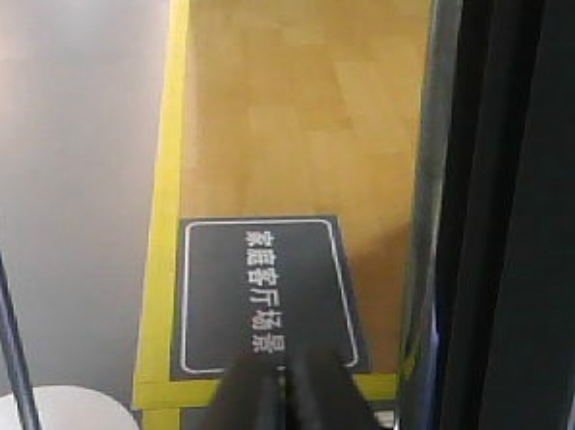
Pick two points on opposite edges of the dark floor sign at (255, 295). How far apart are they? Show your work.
Physical size ≈ 30.4 cm
Edges: (178, 299), (352, 292)
Apparent size = √((352 − 178)² + (299 − 292)²) = 174 px
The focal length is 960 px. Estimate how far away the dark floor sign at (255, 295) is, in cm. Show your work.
Depth = focal length × physical size ÷ apparent size = 960 × 30.4 ÷ 174 = 167.7 cm
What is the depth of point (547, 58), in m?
0.30
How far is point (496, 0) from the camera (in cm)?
32.9
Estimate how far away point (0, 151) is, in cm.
214.8
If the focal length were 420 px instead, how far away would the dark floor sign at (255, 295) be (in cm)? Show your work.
Depth = focal length × physical size ÷ apparent size = 420 × 30.4 ÷ 174 = 73.4 cm
